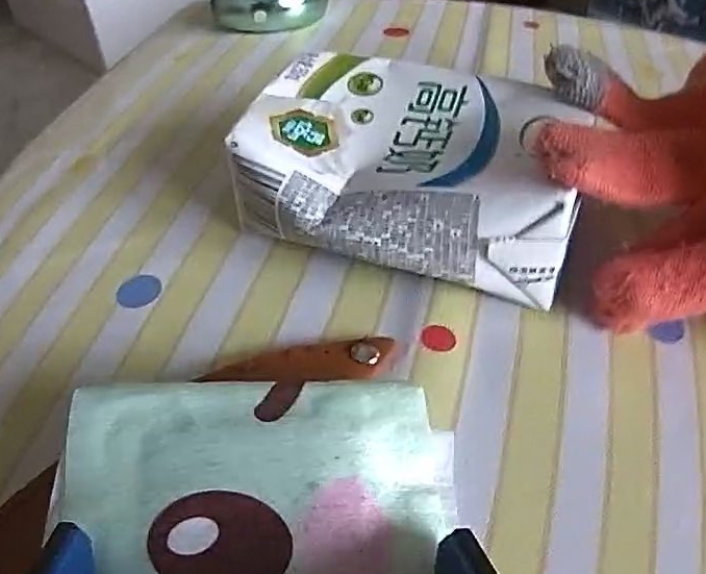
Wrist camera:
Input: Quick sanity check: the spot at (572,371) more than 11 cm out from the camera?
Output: Yes.
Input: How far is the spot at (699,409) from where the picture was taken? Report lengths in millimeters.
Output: Roughly 156 mm from the viewpoint.
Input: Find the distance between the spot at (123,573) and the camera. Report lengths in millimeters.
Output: I'd estimate 107 mm.
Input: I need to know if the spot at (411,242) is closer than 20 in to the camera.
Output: Yes.
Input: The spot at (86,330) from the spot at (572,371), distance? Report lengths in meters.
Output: Straight line: 0.14 m.
